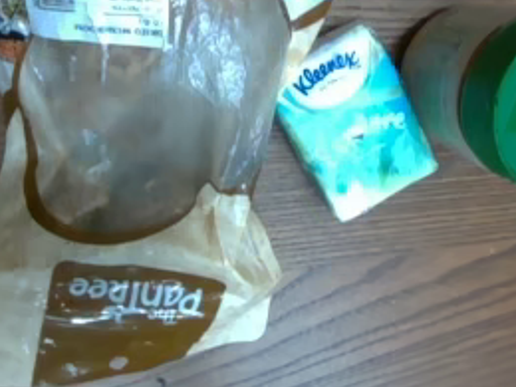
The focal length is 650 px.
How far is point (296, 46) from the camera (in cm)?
26.5
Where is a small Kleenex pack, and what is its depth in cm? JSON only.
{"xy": [344, 110], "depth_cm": 27.5}
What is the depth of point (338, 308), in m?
0.330
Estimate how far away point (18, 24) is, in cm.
22.5
